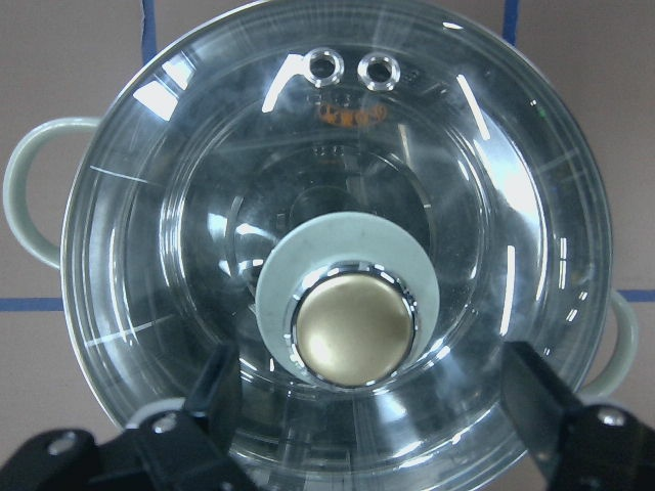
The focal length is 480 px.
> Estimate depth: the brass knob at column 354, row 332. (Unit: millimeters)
154 millimeters
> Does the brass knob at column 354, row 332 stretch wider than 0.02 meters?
yes
